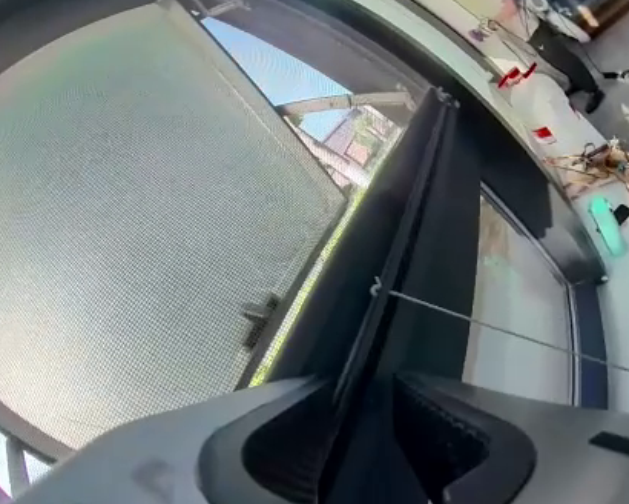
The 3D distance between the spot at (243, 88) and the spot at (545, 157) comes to 1351 mm.
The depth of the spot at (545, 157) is 771 mm.
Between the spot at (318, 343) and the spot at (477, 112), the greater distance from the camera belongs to the spot at (477, 112).
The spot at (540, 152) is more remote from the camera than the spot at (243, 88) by 271 mm.
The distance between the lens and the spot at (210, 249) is 445 mm.
